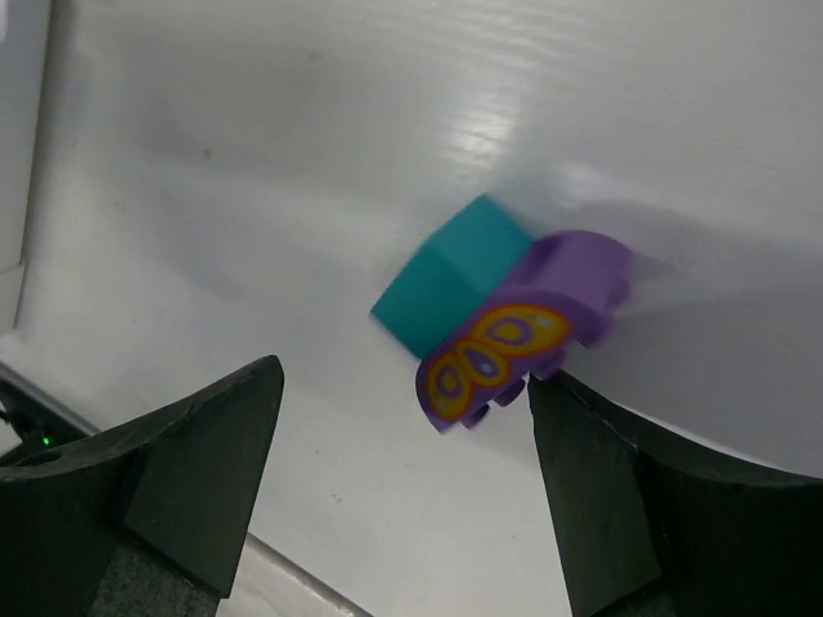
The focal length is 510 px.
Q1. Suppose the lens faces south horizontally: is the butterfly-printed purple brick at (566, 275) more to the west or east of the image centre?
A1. west

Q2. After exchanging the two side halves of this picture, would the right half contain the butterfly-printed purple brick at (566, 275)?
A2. no

